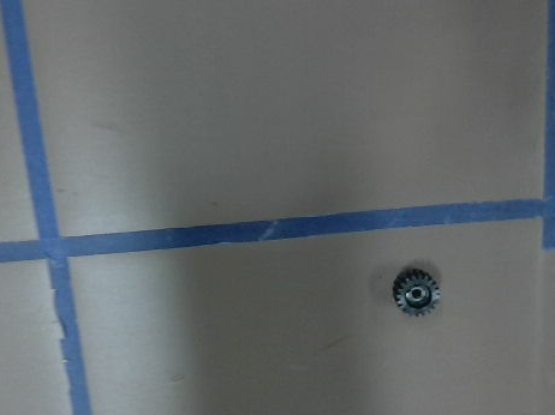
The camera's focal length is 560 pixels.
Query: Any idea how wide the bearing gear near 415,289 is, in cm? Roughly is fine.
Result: 2 cm
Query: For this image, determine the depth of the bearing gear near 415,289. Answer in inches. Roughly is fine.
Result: 11 in
